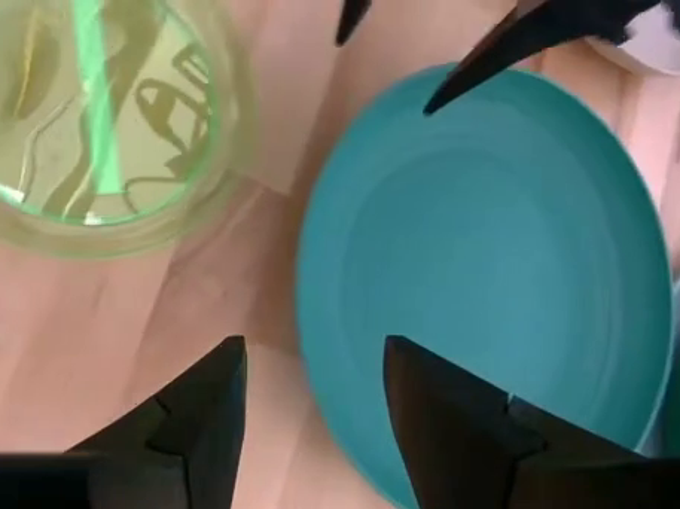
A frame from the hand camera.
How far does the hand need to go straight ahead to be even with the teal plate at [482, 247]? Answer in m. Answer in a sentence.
Depth-wise, along the approach, the teal plate at [482, 247] lies in front of the fingers by 0.185 m.
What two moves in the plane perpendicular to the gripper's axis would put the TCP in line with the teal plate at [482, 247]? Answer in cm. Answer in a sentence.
Move the gripper 11.5 cm to the right and 3.4 cm down.
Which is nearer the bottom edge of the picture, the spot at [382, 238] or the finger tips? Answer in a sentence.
The finger tips are closer to the bottom edge than the spot at [382, 238].
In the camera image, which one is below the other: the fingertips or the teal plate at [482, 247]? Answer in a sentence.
In the camera image, the fingertips are below the teal plate at [482, 247].
